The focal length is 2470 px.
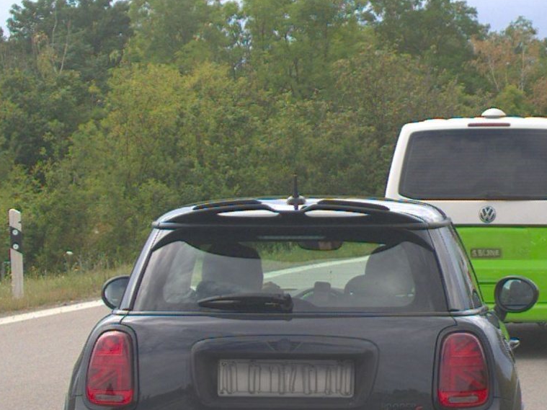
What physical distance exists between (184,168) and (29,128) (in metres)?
17.6

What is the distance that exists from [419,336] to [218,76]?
50.9m

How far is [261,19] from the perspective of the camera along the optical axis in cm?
6784

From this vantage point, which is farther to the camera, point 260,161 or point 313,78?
point 313,78

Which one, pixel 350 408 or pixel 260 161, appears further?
pixel 260 161

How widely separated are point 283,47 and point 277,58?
116 cm

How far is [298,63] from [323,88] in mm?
4824

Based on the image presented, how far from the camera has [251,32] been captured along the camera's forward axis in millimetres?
68479

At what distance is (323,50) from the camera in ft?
221

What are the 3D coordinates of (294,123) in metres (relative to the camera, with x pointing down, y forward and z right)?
(-1.99, 60.98, 0.52)

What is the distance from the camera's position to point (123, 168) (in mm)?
56867

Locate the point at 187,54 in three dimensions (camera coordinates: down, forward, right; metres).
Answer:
(-4.11, 68.01, -2.36)

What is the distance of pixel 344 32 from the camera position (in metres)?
69.9

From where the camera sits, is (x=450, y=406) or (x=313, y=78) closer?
(x=450, y=406)

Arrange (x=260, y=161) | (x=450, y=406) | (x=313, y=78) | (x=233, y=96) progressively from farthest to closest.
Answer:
1. (x=313, y=78)
2. (x=233, y=96)
3. (x=260, y=161)
4. (x=450, y=406)

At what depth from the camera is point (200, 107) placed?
53.9m

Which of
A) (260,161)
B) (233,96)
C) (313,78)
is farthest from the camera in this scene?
(313,78)

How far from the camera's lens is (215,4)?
7003cm

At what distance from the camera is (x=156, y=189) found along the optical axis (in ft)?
177

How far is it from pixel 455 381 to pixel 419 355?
0.53ft

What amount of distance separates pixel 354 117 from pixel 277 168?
5705mm

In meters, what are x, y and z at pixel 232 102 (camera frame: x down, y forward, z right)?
(-2.22, 54.14, -0.89)

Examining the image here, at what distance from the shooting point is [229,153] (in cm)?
5298
